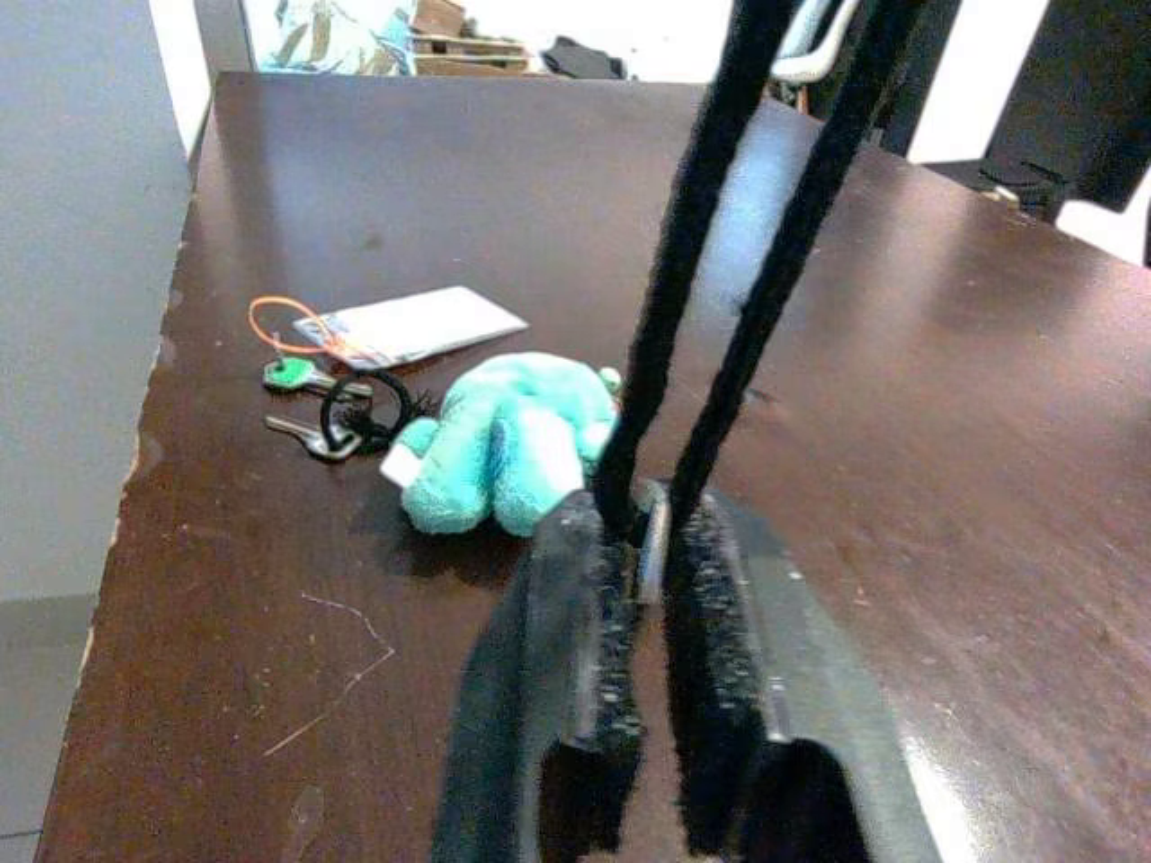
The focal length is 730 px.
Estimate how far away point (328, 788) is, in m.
0.186
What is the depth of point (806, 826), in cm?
6.6
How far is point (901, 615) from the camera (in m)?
0.246
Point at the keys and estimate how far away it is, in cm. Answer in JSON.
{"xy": [335, 443], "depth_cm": 29.4}
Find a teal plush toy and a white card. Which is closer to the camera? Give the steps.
Teal plush toy: pixel (509, 444), depth ≈ 25.1 cm
White card: pixel (410, 328), depth ≈ 37.4 cm
Compare the depths: 25.1 < 37.4
Closer: teal plush toy
